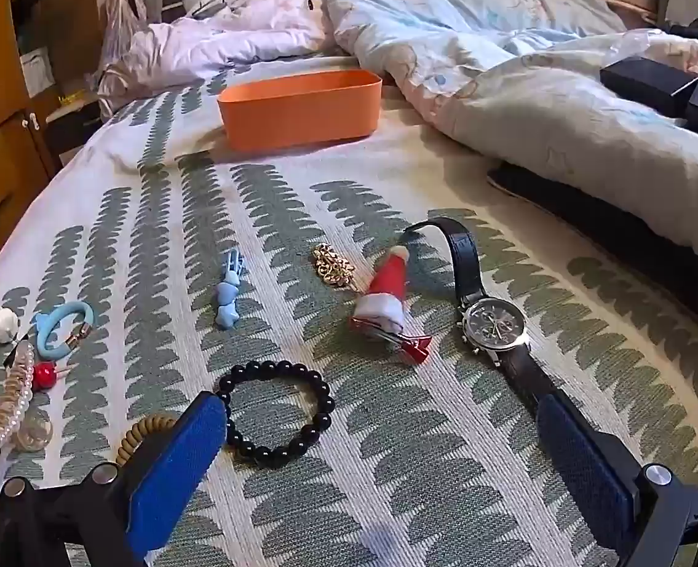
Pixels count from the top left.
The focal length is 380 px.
Q1. Quick one: depth of the wristwatch at pixel <491, 323>? Report lengths in cm.
A1. 20.9

Q2. For the Santa clip at pixel <386, 299> and the orange bin at pixel <300, 108>, which is farther from the camera?
A2. orange bin

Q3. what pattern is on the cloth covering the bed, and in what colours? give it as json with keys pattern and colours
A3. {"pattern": "scalloped, leaf-like stripes", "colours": ["grey-green", "off-white"]}

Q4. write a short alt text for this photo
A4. a robot gripper over a bed scattered with jewellery, hair accessories and a watch.

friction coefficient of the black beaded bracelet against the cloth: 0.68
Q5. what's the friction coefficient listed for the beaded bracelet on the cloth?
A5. it's 0.68

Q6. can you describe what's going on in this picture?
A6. a gripper with blue pads is reaching over a bed with small accessories spread across it, including a watch, a beaded bracelet and some hair clips. an empty-looking plastic tub sits further back, with rumpled bedding behind it.

